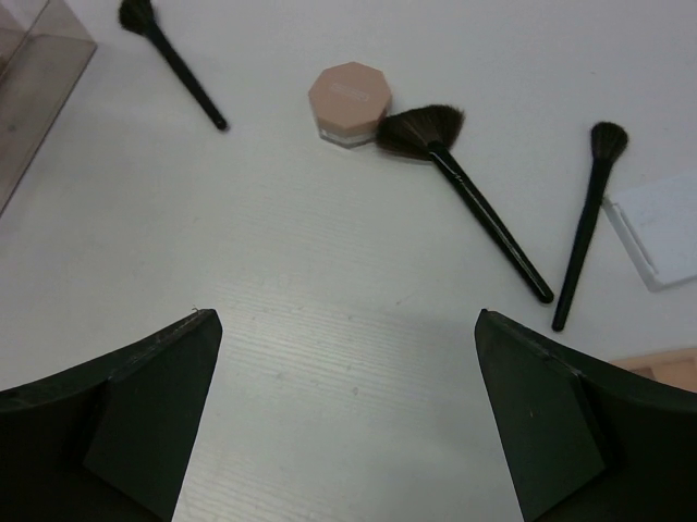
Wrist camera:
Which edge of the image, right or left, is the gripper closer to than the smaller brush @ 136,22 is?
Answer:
right
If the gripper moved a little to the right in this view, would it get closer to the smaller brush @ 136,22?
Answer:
no
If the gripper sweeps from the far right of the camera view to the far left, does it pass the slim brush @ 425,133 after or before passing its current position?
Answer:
before
